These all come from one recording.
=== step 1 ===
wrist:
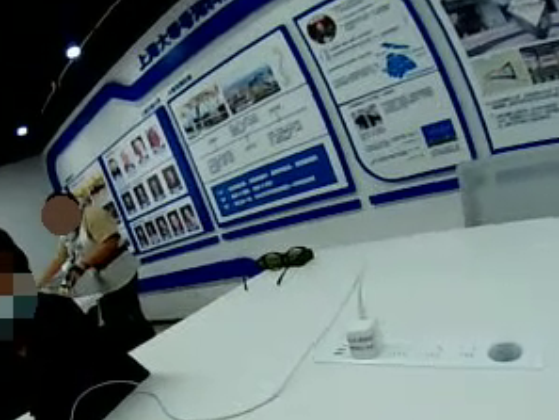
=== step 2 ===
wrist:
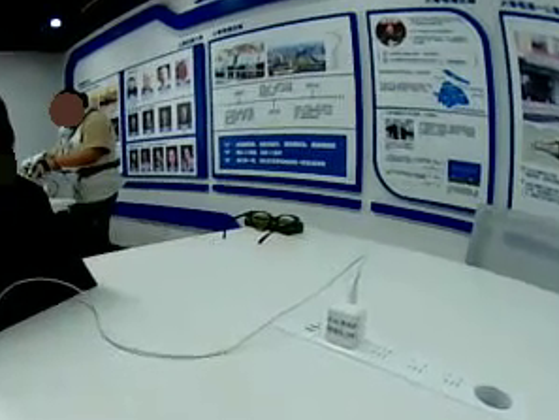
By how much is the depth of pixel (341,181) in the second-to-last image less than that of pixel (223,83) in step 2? 0.43 m
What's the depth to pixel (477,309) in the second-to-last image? 0.47 m
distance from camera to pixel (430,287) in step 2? 0.65 m
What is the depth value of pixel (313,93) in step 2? 2.39 m
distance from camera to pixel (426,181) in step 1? 2.08 m
